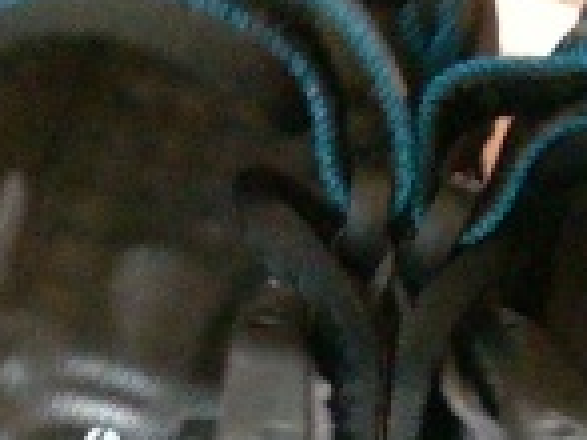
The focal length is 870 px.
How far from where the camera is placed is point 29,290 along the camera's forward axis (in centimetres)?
12.9

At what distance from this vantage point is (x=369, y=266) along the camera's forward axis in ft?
0.317

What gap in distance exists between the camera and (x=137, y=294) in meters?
0.126

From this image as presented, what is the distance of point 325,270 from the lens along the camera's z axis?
96 millimetres
